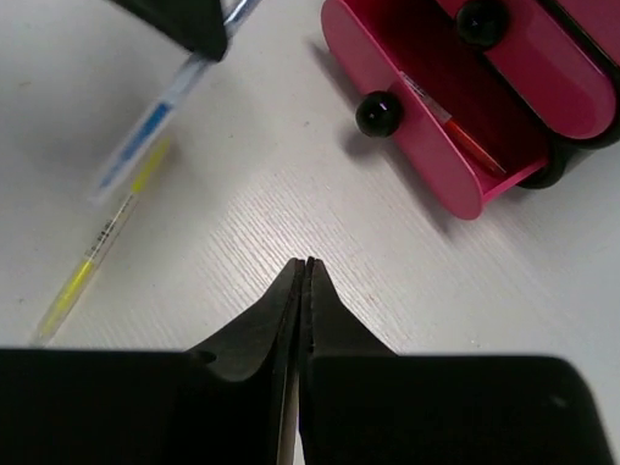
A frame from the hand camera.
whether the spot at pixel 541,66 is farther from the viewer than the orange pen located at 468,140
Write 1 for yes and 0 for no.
0
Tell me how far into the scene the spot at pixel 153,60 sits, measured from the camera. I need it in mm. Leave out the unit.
335
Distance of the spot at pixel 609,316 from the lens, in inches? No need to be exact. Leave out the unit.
13
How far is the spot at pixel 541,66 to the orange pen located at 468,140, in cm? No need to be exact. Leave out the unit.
8
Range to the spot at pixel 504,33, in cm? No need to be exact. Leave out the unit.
26
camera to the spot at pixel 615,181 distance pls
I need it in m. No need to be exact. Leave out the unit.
0.36
